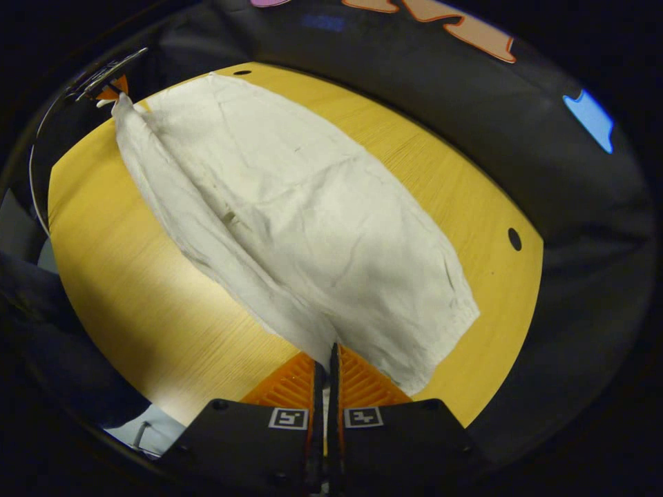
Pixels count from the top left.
Is distance camera to the surface at [438, 145] smaller than 600 millimeters?
1) No 2) Yes

2

In terms of depth, which comes first from the camera: the surface at [476, 382] or the surface at [459, 219]?
1) the surface at [476, 382] 2) the surface at [459, 219]

1

For this image, determine the depth of the surface at [467, 213].
1) 335 millimeters 2) 156 millimeters 3) 228 millimeters

1

Which of the surface at [478, 314] and the surface at [420, 167] is the camera farther from?
1) the surface at [478, 314] 2) the surface at [420, 167]

2

For this image, determine the depth of the surface at [363, 229].
1) 74 millimeters 2) 137 millimeters 3) 255 millimeters

3

What distance is there between the surface at [420, 167] and the surface at [459, 219]?
1) 187 millimeters 2) 125 millimeters

2

